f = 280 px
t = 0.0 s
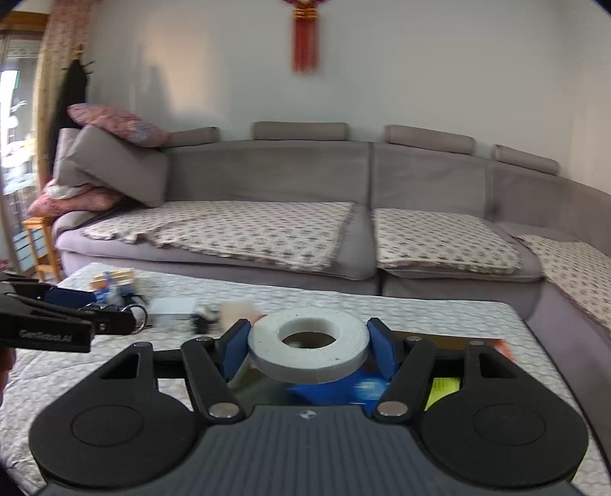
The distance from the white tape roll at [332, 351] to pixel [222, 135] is 1809 millimetres.
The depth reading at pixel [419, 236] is 1034 millimetres.
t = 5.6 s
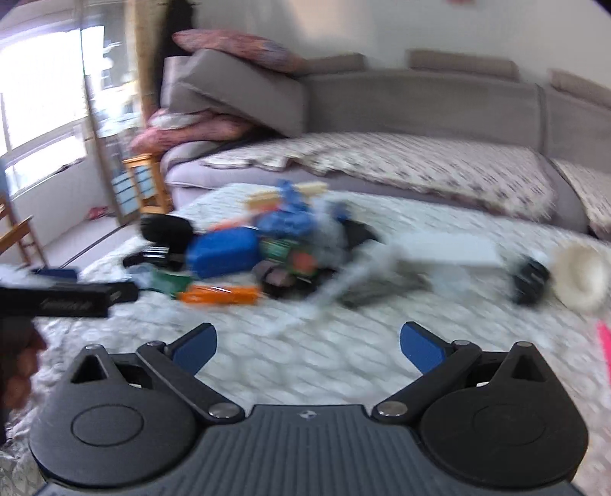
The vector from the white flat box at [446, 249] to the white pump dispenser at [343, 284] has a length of 108 millimetres.
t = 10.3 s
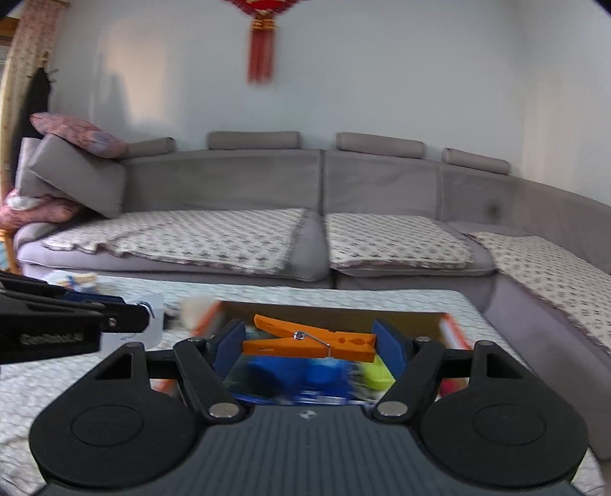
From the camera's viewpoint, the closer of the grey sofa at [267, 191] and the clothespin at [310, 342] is the clothespin.
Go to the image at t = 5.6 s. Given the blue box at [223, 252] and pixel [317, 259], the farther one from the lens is the blue box at [223, 252].
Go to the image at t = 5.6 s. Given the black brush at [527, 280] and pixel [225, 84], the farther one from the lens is pixel [225, 84].
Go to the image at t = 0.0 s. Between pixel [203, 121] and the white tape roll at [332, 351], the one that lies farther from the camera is pixel [203, 121].
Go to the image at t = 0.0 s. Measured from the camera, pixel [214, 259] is 970 millimetres away.
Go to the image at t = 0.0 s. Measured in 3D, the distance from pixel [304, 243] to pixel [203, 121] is 1252 millimetres.
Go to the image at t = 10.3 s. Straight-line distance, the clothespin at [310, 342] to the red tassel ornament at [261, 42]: 1836 millimetres.
